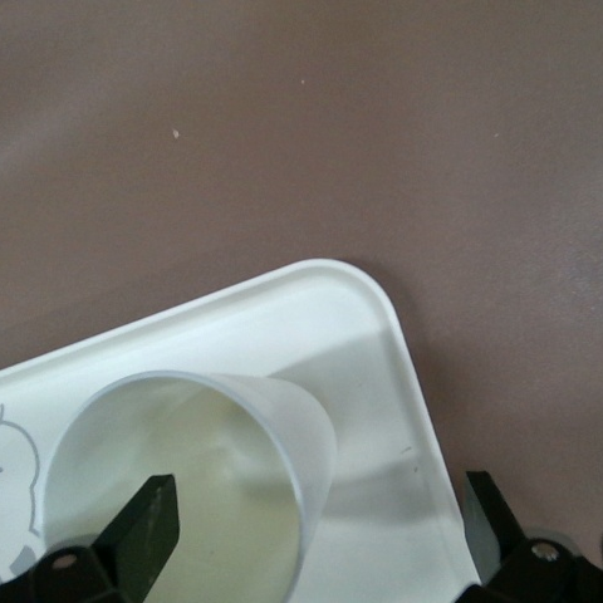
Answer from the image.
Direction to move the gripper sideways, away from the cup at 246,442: right.
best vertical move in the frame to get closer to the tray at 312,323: up
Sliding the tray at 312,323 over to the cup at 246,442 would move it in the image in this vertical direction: down.
